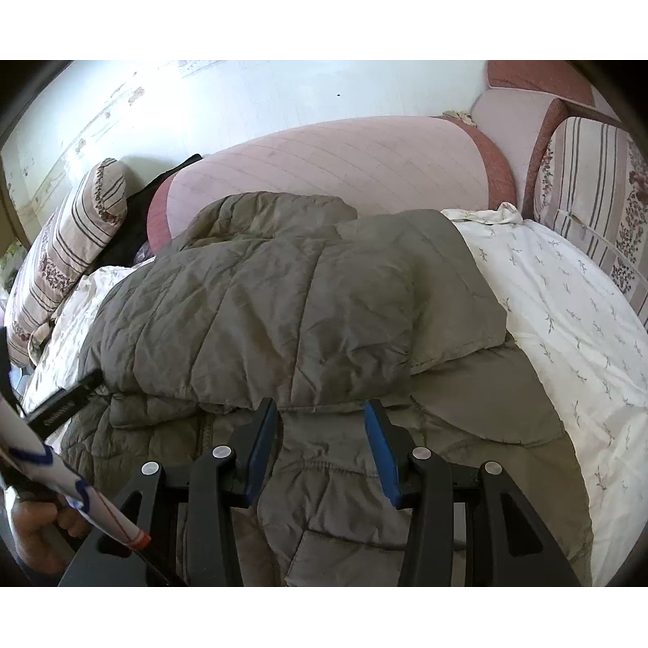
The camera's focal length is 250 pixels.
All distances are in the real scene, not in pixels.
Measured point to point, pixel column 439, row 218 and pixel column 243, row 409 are 27.3 cm apart.
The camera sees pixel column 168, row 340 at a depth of 17.2 cm.
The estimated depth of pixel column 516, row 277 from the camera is 23.9 cm.
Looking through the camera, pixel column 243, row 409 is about 17.5 cm away.
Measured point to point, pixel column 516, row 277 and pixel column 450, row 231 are 12.2 cm apart.
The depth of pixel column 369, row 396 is 14.8 cm.
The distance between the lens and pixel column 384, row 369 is 14.7 cm.
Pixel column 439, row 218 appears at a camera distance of 23.1 cm.
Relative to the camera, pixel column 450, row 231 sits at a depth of 21.9 cm.
